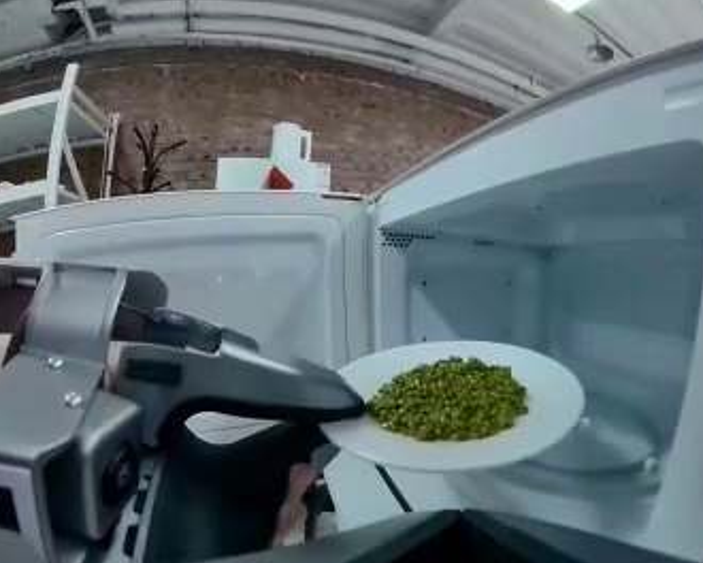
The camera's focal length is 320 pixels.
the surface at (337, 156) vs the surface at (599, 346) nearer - the surface at (599, 346)
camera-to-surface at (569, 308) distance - 34.6 cm
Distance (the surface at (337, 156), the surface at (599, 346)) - 219.5 cm
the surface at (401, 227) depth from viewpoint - 28.9 cm
